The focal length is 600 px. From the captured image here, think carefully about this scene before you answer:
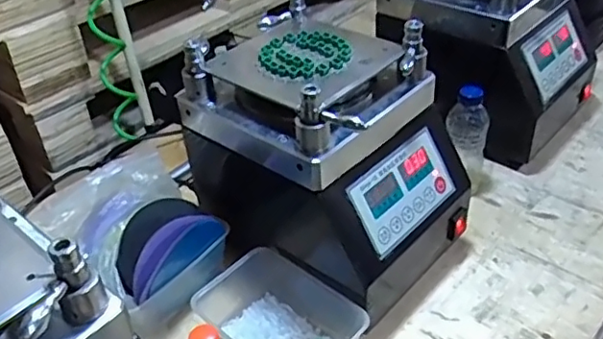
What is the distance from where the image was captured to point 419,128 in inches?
28.28

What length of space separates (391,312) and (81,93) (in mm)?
643

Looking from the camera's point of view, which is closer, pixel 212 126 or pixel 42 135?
pixel 212 126

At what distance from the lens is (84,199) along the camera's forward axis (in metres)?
0.702

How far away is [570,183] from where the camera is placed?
0.897m

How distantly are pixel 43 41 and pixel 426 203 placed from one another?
647 millimetres

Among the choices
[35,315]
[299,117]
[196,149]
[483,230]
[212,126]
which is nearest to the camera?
[35,315]

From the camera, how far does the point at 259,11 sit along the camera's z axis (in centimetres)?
131.0

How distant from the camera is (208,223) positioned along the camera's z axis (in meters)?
0.711

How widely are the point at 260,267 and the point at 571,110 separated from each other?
633mm

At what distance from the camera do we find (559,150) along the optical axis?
0.949 m

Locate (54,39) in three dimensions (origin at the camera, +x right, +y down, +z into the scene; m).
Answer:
(-0.394, -0.207, 0.954)

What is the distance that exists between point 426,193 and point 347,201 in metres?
0.119

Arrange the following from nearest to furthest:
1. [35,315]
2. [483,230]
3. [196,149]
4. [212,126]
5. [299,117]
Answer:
1. [35,315]
2. [299,117]
3. [212,126]
4. [196,149]
5. [483,230]

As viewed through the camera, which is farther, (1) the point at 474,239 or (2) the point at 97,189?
(1) the point at 474,239

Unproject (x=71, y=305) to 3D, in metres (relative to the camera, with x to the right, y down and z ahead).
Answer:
(-0.167, 0.099, 0.436)

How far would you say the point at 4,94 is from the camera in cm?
100.4

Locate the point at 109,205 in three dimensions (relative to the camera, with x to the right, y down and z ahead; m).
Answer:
(-0.230, 0.044, 0.722)

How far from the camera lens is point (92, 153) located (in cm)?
111.4

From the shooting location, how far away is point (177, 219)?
70.8cm

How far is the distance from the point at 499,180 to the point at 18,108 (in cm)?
78.5

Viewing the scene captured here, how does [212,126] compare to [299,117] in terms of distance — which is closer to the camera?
[299,117]

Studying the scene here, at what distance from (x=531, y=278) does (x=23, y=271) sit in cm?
58.9
